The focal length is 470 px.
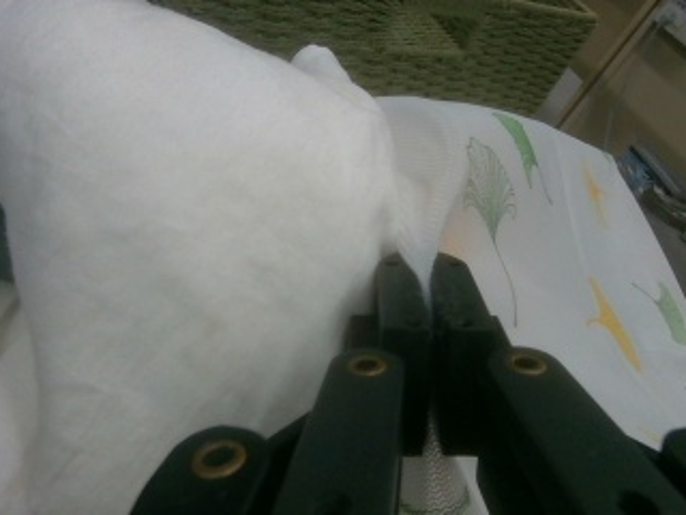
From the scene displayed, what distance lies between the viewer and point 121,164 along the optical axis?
0.096m

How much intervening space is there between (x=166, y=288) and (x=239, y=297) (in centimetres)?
1.4

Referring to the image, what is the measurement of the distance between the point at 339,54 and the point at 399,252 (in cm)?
25.9

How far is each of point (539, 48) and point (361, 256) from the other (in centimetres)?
40.1

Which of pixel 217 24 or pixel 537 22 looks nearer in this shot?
pixel 217 24

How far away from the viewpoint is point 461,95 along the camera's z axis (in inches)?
16.57

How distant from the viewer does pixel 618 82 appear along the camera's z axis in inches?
54.07

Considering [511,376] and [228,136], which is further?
[228,136]

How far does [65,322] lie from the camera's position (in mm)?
95

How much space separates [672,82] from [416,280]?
1552 mm

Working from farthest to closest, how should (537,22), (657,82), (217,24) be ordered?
1. (657,82)
2. (537,22)
3. (217,24)

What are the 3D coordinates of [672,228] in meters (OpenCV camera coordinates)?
(1.358, -0.119, 1.823)

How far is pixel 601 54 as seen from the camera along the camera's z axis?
137.0cm

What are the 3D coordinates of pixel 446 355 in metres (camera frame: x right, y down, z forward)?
(0.018, 0.016, 0.078)

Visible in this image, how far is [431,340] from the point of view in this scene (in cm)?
8.1

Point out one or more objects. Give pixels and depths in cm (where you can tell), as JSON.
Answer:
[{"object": "pillow", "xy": [157, 215], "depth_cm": 9.7}, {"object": "pillowcase", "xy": [567, 245]}]

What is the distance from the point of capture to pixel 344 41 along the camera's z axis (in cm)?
32.7

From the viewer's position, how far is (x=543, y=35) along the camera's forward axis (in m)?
0.411
